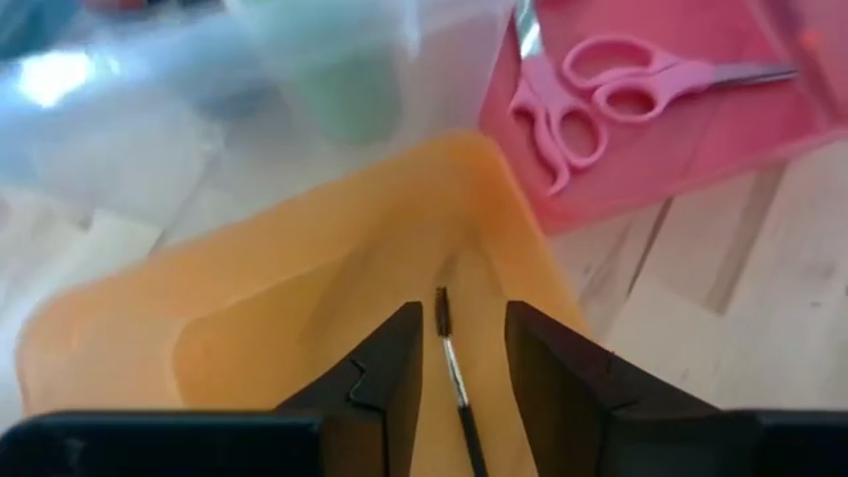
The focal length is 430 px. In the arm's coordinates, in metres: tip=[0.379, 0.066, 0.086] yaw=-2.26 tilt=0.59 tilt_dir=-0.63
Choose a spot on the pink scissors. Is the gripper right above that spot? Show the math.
Pink scissors: pixel (634, 90)
Spot straight below the gripper: (457, 333)
Error right in the picture ~ 0.095 m
Error up in the picture ~ 0.122 m
Picture right, in the arm's axes = (cos(yaw), sin(yaw)) = (cos(-2.26), sin(-2.26)) = (-0.636, -0.772)
Picture up, in the arm's axes = (-sin(yaw), cos(yaw)) = (0.772, -0.636)
Move = error right * picture right + error up * picture up = 0.095 * (-0.636, -0.772) + 0.122 * (0.772, -0.636) = (0.034, -0.151) m
New position = tip + move = (0.379, 0.066) + (0.034, -0.151) = (0.413, -0.085) m
Length of the move = sqrt(0.034**2 + (-0.151)**2) = 0.155 m
Lined up (within 0.02 m)? 0.155 >= 0.02, so no
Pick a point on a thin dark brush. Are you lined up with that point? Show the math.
Thin dark brush: pixel (452, 369)
Spot straight below the gripper: (457, 333)
Error right in the picture ~ -0.003 m
Error up in the picture ~ -0.017 m
Picture right, in the arm's axes = (cos(yaw), sin(yaw)) = (cos(-2.26), sin(-2.26)) = (-0.636, -0.772)
Picture up, in the arm's axes = (-sin(yaw), cos(yaw)) = (0.772, -0.636)
Move = error right * picture right + error up * picture up = -0.003 * (-0.636, -0.772) + (-0.017) * (0.772, -0.636) = (-0.011, 0.013) m
New position = tip + move = (0.379, 0.066) + (-0.011, 0.013) = (0.368, 0.079) m
Length of the move = sqrt((-0.011)**2 + 0.013**2) = 0.017 m
Lined up (within 0.02 m)? 0.017 < 0.02, so yes
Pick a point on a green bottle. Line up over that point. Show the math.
Green bottle: pixel (337, 80)
Spot straight below the gripper: (457, 333)
Error right in the picture ~ -0.065 m
Error up in the picture ~ 0.141 m
Picture right, in the arm's axes = (cos(yaw), sin(yaw)) = (cos(-2.26), sin(-2.26)) = (-0.636, -0.772)
Picture up, in the arm's axes = (-sin(yaw), cos(yaw)) = (0.772, -0.636)
Move = error right * picture right + error up * picture up = -0.065 * (-0.636, -0.772) + 0.141 * (0.772, -0.636) = (0.150, -0.039) m
New position = tip + move = (0.379, 0.066) + (0.150, -0.039) = (0.529, 0.027) m
Length of the move = sqrt(0.150**2 + (-0.039)**2) = 0.155 m
Lined up before the move (within 0.02 m)? 0.155 >= 0.02, so no
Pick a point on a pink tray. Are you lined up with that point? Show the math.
Pink tray: pixel (742, 119)
Spot straight below the gripper: (457, 333)
Error right in the picture ~ 0.152 m
Error up in the picture ~ 0.108 m
Picture right, in the arm's axes = (cos(yaw), sin(yaw)) = (cos(-2.26), sin(-2.26)) = (-0.636, -0.772)
Picture up, in the arm's axes = (-sin(yaw), cos(yaw)) = (0.772, -0.636)
Move = error right * picture right + error up * picture up = 0.152 * (-0.636, -0.772) + 0.108 * (0.772, -0.636) = (-0.013, -0.186) m
New position = tip + move = (0.379, 0.066) + (-0.013, -0.186) = (0.366, -0.120) m
Length of the move = sqrt((-0.013)**2 + (-0.186)**2) = 0.186 m
Lined up (within 0.02 m)? 0.186 >= 0.02, so no
